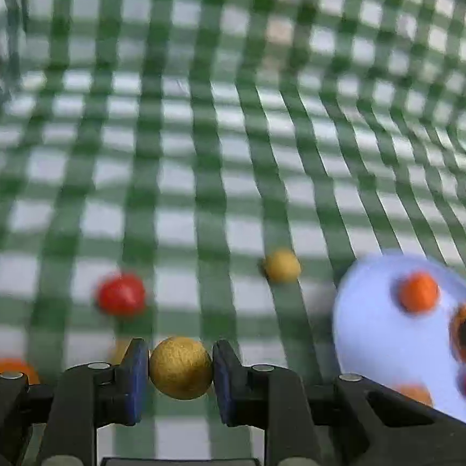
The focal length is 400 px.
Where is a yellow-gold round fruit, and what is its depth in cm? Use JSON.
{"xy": [181, 366], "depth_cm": 13.7}
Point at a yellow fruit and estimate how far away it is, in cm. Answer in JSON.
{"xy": [282, 265], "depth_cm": 31.7}
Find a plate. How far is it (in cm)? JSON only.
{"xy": [377, 340], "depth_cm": 29.5}
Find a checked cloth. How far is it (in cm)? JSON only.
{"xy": [247, 80], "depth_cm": 49.3}
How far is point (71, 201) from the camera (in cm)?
32.8
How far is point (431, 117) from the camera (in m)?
0.531
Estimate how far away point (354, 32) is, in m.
0.445
